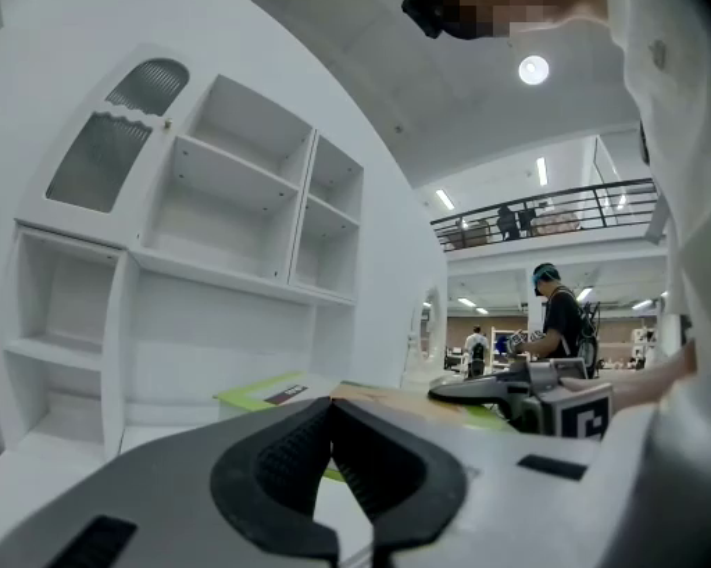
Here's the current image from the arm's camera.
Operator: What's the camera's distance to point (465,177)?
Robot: 15.5ft
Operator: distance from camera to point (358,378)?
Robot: 3.6ft
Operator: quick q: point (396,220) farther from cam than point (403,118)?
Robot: no
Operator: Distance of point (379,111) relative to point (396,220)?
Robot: 12.5ft
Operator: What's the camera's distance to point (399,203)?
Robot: 5.4ft
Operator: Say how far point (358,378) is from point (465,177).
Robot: 18.2ft
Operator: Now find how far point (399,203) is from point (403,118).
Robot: 12.3ft
